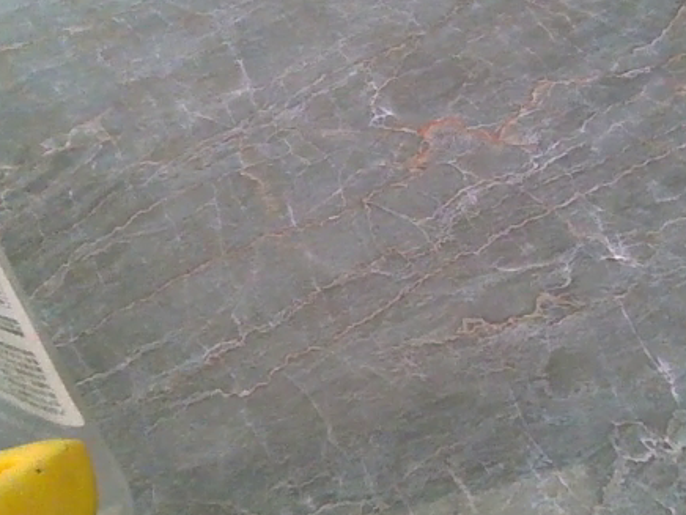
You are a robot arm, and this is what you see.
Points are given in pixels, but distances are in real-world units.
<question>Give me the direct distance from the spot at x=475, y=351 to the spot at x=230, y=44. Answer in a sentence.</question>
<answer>The direct distance between the spot at x=475, y=351 and the spot at x=230, y=44 works out to 0.184m.</answer>
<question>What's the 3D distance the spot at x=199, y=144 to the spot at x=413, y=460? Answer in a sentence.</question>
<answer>The spot at x=199, y=144 and the spot at x=413, y=460 sit about 0.146m from each other.</answer>
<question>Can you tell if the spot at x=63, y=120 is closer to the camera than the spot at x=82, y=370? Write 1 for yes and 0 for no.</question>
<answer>0</answer>
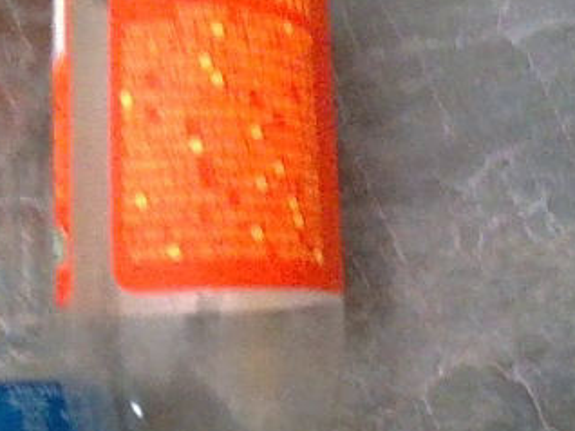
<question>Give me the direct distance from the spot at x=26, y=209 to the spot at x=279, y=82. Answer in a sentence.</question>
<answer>The direct distance between the spot at x=26, y=209 and the spot at x=279, y=82 works out to 0.062m.</answer>
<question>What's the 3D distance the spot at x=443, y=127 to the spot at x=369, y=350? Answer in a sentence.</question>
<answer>The spot at x=443, y=127 and the spot at x=369, y=350 sit about 0.055m from each other.</answer>
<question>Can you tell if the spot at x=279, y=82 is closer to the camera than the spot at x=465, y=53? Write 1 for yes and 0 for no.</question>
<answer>1</answer>
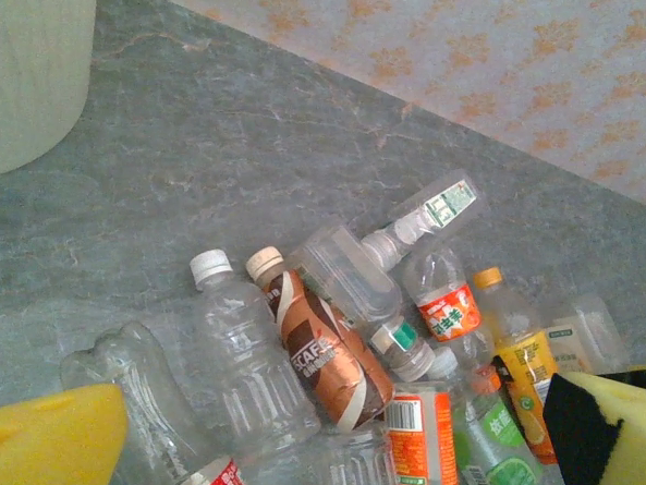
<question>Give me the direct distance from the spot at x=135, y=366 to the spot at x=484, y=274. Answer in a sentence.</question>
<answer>The direct distance between the spot at x=135, y=366 and the spot at x=484, y=274 works out to 0.355m.</answer>
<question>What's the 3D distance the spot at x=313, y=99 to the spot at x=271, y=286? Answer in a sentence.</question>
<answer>The spot at x=313, y=99 and the spot at x=271, y=286 sit about 0.249m from each other.</answer>
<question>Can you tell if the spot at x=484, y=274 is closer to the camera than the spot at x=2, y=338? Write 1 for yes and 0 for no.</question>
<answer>0</answer>
